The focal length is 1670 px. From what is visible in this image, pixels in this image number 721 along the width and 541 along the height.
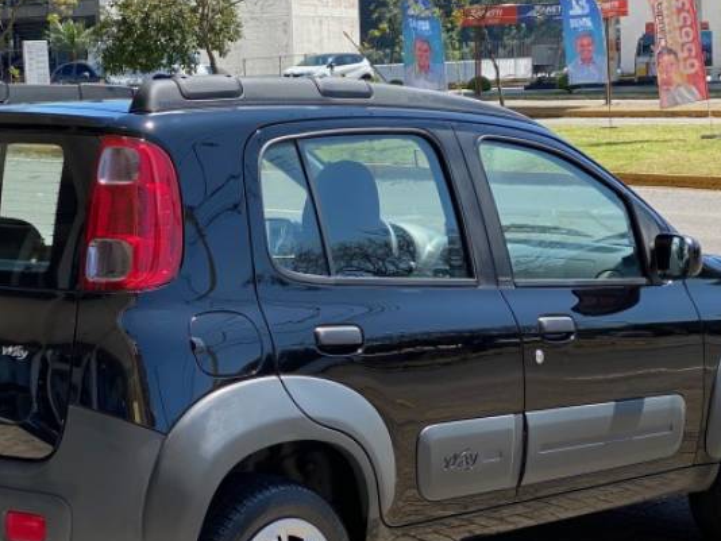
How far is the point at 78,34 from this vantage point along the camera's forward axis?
2581 inches

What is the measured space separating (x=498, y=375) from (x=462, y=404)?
18 centimetres

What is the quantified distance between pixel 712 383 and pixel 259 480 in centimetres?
207

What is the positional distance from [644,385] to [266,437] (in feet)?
5.69

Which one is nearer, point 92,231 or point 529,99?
point 92,231

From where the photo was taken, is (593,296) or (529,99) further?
(529,99)

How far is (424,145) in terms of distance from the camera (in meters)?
5.35

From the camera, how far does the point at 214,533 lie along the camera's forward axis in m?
4.43

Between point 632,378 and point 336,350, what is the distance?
1.37m

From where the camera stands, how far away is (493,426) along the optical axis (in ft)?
17.0

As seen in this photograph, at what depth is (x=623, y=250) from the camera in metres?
5.90

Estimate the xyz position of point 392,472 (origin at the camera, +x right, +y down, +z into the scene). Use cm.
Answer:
(9, 60, 489)

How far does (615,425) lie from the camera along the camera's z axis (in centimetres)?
562

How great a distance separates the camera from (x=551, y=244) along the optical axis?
568 cm

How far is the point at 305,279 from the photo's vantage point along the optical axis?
4.79 metres

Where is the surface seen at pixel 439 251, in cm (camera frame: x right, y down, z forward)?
(25, -6, 526)

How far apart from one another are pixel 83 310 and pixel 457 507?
143 cm

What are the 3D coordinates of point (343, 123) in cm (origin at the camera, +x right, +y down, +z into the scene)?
(-5, -45, 507)

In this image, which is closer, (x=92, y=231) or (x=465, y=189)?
(x=92, y=231)

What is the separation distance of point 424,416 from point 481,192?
83 cm

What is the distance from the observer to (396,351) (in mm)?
4908

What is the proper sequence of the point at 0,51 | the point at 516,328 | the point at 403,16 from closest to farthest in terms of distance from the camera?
the point at 516,328, the point at 403,16, the point at 0,51

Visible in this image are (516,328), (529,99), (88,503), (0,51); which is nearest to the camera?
(88,503)
